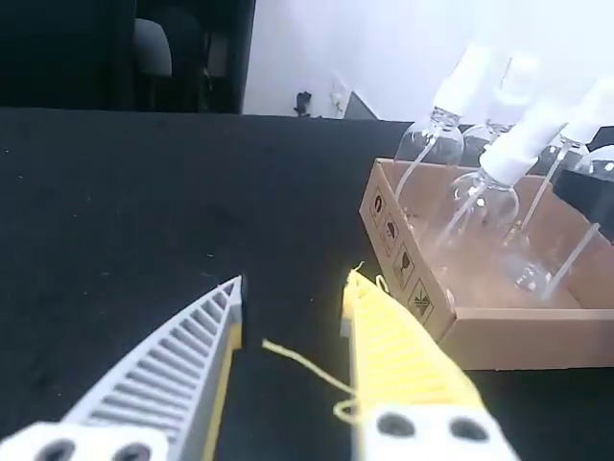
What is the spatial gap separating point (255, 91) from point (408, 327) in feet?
6.930

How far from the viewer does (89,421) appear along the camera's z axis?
0.258 feet

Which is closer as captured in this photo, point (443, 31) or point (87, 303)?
point (87, 303)

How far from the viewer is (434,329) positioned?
250 millimetres

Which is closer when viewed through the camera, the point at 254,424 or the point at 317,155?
the point at 254,424

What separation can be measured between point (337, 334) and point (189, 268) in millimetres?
108

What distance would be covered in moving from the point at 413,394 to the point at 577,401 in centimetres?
24.1

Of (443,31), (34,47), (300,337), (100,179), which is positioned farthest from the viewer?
(443,31)

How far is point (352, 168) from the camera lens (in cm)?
44.5

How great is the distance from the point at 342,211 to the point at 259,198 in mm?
74

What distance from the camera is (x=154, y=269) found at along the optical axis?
0.951 ft

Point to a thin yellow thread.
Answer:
[299, 361]

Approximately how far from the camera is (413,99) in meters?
1.093

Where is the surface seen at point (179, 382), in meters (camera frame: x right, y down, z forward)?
(-0.024, 0.032, 0.090)

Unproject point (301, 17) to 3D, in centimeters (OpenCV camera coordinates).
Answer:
(2.6, -80.4, 169.6)

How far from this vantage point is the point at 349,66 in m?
1.383

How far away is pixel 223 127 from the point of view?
46.4cm

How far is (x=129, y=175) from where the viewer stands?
365mm
